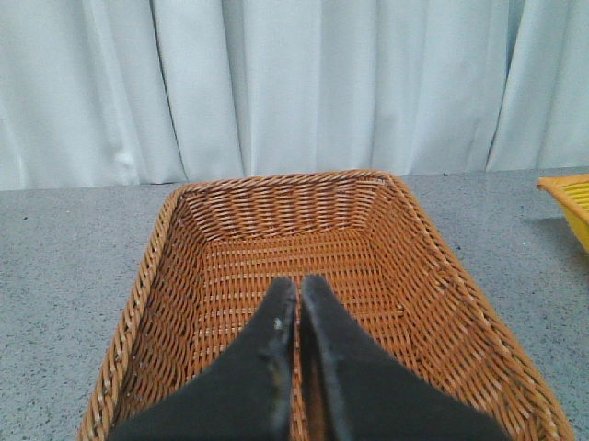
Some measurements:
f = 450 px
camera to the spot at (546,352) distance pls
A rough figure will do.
approx. 0.35 metres

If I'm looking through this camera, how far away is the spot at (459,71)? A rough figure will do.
approx. 0.56 metres

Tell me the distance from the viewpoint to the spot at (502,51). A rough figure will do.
approx. 0.56 metres

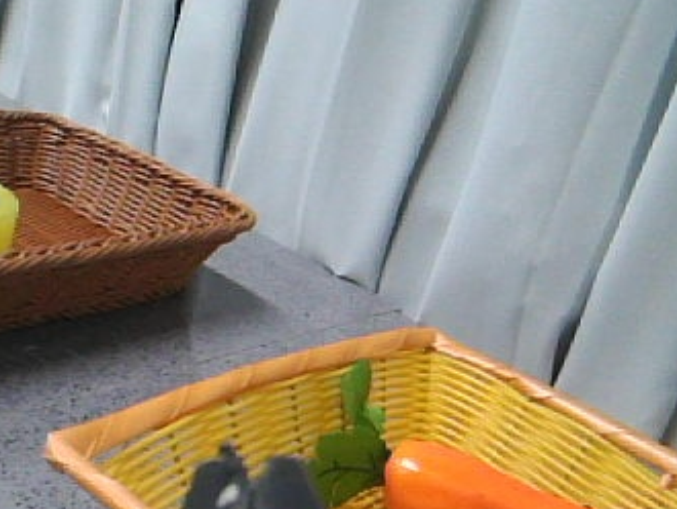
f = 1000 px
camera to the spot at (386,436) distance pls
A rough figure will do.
approx. 0.54 metres

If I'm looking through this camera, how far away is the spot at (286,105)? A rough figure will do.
approx. 0.83 metres

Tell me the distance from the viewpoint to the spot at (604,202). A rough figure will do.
approx. 0.68 metres

